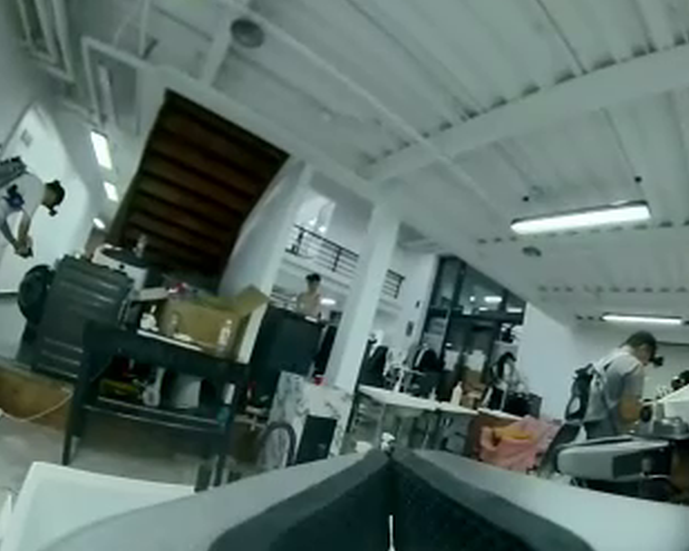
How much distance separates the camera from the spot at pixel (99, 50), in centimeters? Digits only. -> 195.9
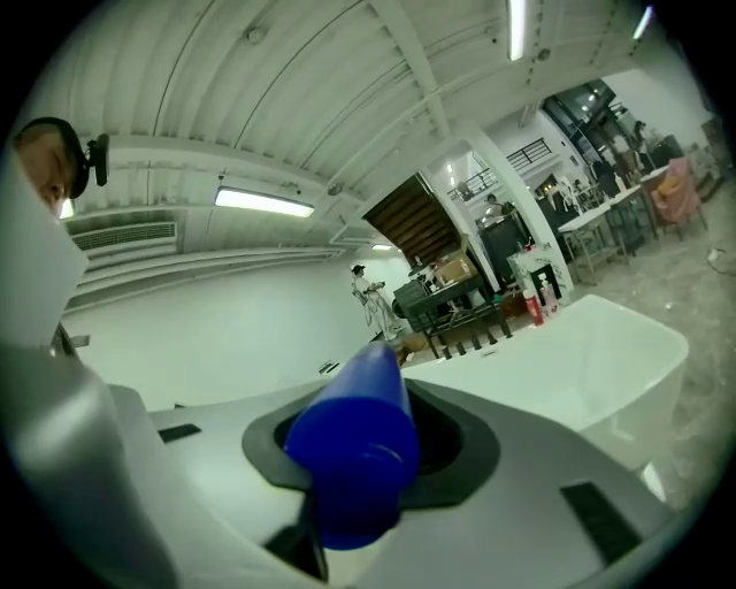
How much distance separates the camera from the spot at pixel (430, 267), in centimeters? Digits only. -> 349.2
